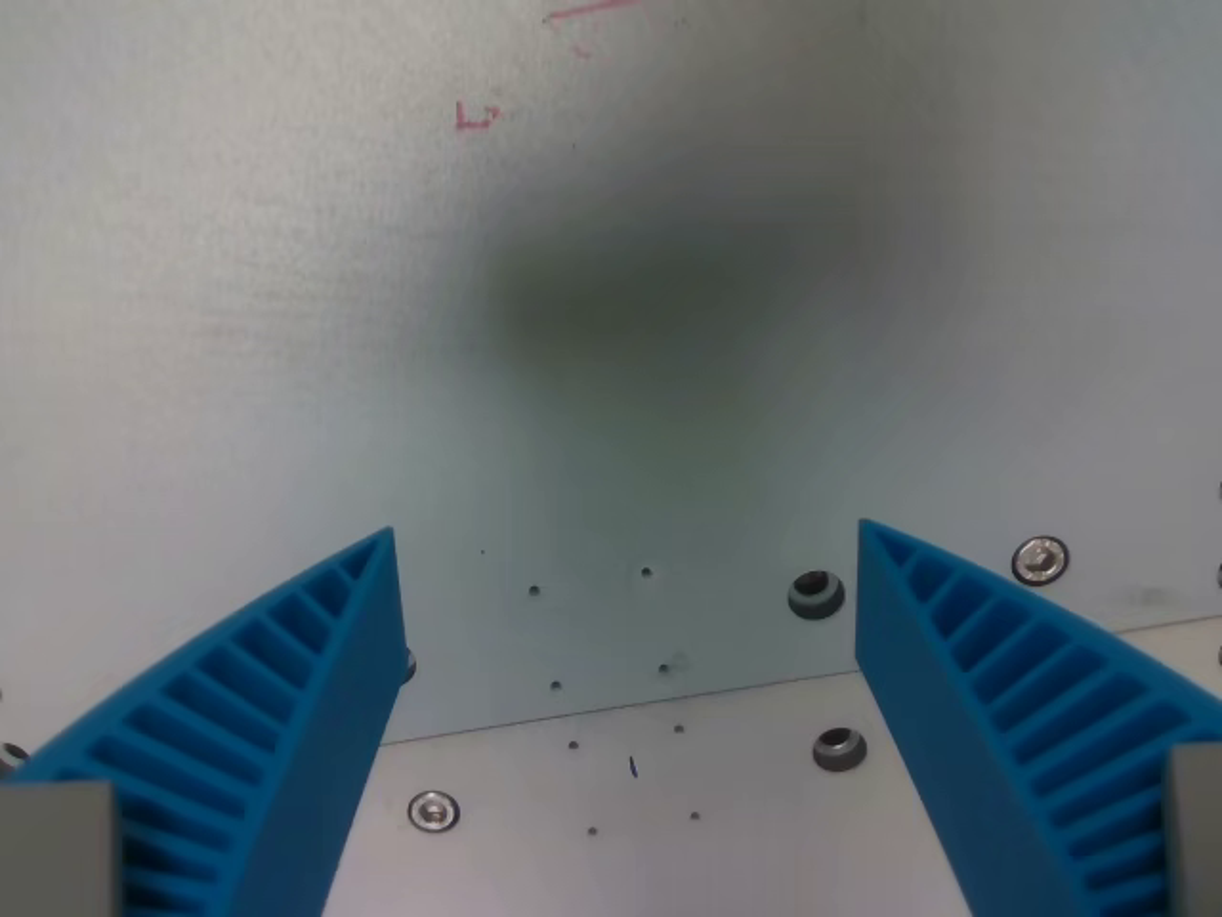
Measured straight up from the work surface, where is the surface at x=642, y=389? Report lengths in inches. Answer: 0.0 inches.
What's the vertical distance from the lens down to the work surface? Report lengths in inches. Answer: 12.8 inches.
